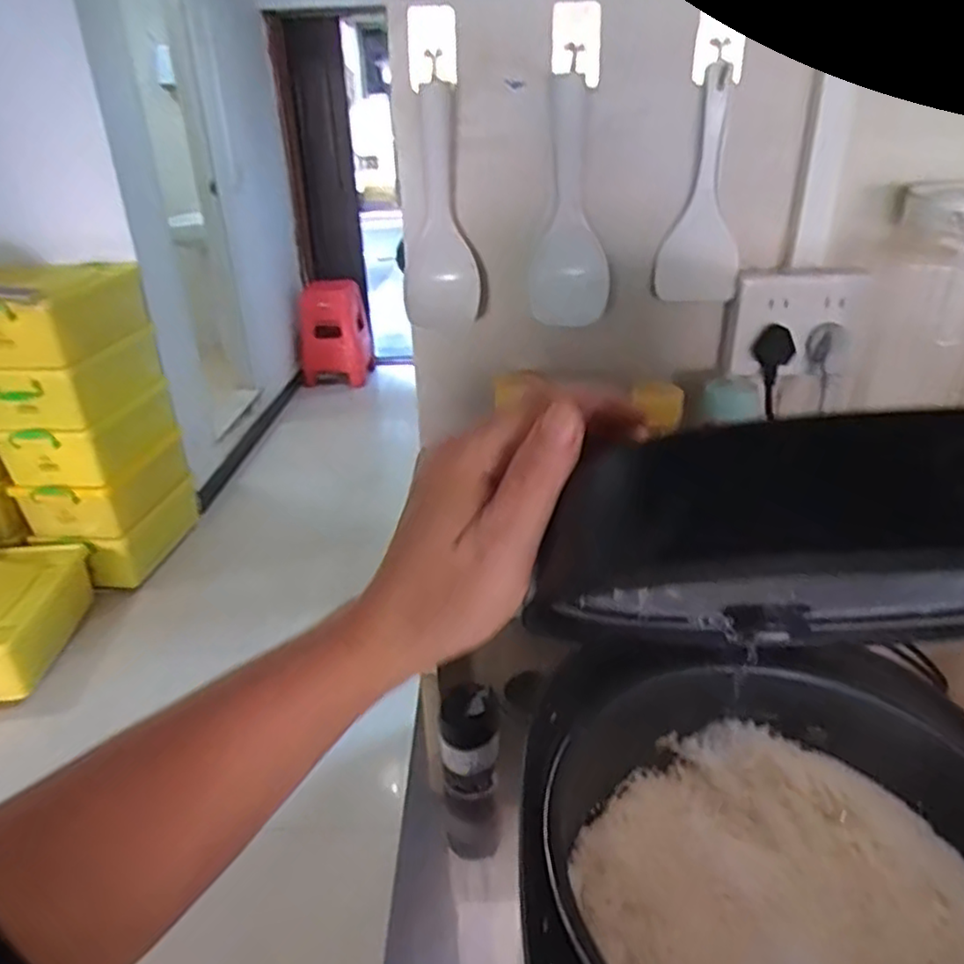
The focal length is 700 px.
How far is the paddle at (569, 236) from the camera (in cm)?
56.4
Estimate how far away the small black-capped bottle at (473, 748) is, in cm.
57.0
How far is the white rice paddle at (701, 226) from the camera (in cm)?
57.3
